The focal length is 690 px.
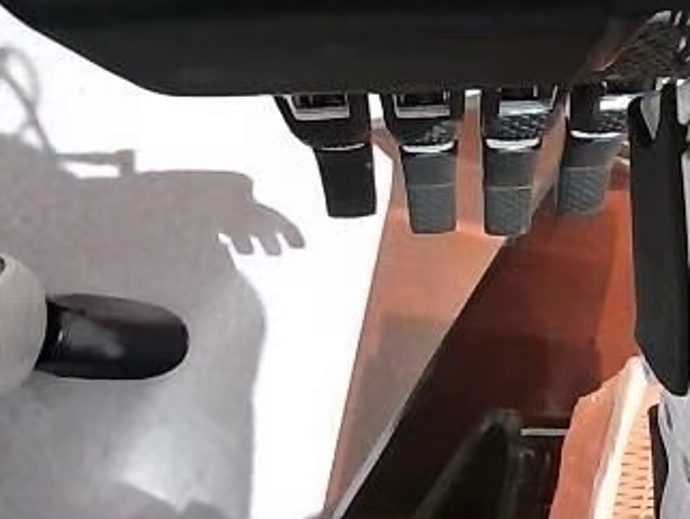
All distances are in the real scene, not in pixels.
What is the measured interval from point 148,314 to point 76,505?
14.9 cm

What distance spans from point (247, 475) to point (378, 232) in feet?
0.77

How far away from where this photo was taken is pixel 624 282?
0.71 metres

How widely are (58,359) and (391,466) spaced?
0.25 meters

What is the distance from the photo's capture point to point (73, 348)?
511mm

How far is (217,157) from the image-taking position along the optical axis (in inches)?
23.58

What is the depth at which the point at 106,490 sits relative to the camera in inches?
21.85

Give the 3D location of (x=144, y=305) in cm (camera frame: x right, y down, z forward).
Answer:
(-14.7, 3.5, 55.8)

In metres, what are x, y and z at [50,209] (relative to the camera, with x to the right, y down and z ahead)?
(-0.212, -0.036, 0.560)

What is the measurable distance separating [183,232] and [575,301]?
0.38 m

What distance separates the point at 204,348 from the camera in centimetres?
58.4

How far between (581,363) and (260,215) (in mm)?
352

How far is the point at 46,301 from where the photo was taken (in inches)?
20.06

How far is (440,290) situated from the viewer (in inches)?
25.59

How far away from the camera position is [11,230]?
0.55m

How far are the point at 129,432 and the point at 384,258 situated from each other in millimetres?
249

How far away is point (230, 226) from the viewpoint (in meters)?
0.60

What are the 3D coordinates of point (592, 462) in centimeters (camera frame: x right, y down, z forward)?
(10.9, 9.0, 29.1)
